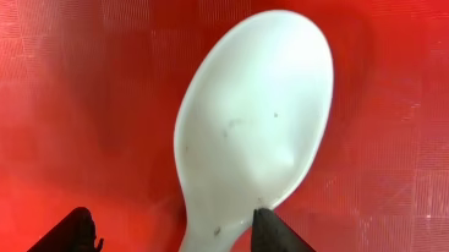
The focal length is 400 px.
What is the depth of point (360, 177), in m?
0.098
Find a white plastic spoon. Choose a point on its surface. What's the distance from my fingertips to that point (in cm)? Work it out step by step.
Where the fingertips would meet: at (171, 227), depth ~ 9.5 cm
White plastic spoon: at (256, 103), depth ~ 9.4 cm
Forward = object depth - fingertip depth = 9.4 - 9.5 = -0.1 cm
Right of the fingertips ~ 2.0 cm
Down from the fingertips ~ -3.0 cm
Total distance = sqrt(forward**2 + right**2 + down**2) = sqrt((-0.1)**2 + 2.0**2 + (-3.0)**2) = 3.6 cm
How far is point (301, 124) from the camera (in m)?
0.093
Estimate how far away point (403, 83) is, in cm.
9.1
